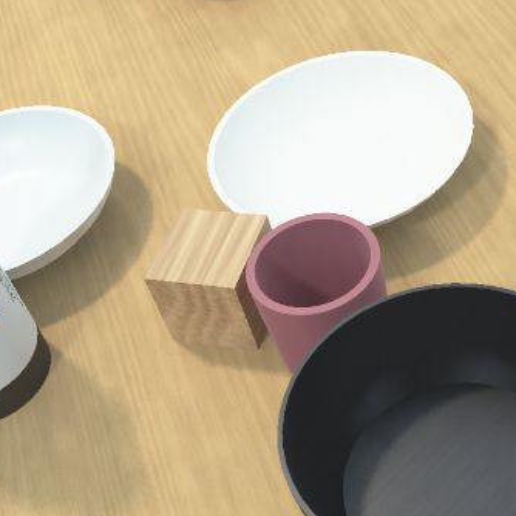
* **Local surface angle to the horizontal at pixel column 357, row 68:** 52 deg
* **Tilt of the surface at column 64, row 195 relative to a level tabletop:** 2 deg
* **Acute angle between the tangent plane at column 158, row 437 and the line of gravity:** 90 deg
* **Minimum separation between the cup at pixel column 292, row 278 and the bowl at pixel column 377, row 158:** 1.3 cm
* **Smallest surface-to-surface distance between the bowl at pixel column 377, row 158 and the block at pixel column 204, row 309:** 0.6 cm
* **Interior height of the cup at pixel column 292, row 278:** 4.2 cm
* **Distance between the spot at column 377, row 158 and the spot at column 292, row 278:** 9.0 cm
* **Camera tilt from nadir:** 45 deg
